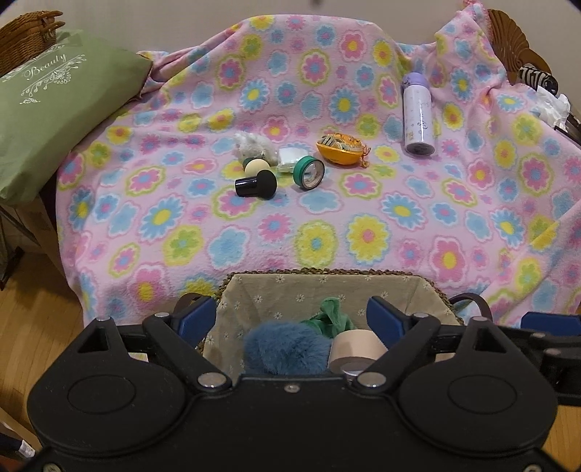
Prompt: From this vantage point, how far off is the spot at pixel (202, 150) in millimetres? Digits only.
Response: 479

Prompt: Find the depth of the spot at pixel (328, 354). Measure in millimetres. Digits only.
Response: 215

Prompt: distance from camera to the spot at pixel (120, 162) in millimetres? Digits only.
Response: 418

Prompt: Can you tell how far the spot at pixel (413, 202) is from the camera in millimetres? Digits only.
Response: 382

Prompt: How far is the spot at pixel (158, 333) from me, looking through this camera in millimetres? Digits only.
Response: 79

